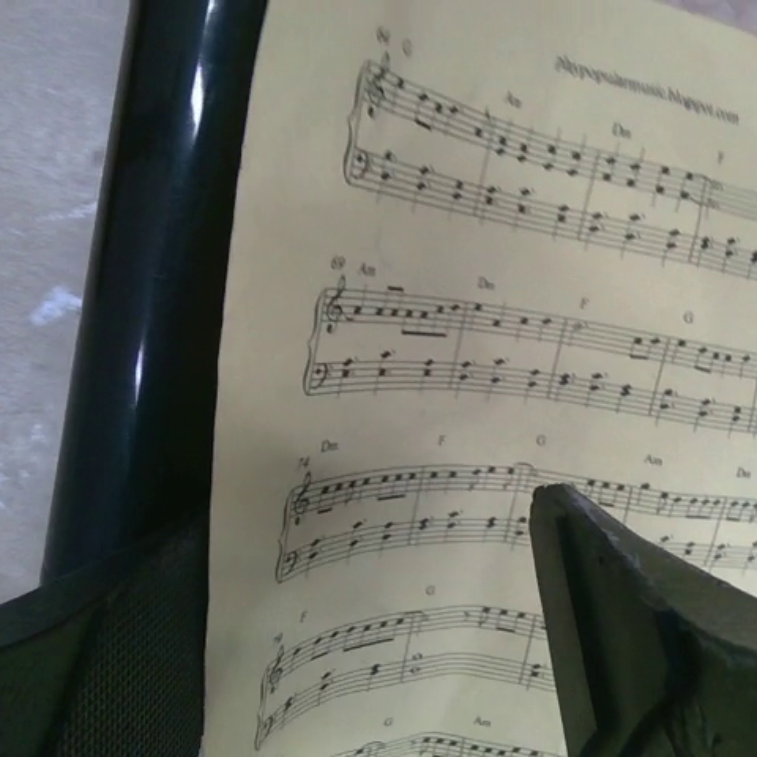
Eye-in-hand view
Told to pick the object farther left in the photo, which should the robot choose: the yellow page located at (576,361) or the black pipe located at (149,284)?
The black pipe.
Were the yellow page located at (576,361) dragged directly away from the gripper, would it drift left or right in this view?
Right.
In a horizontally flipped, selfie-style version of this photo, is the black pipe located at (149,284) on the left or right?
Right.
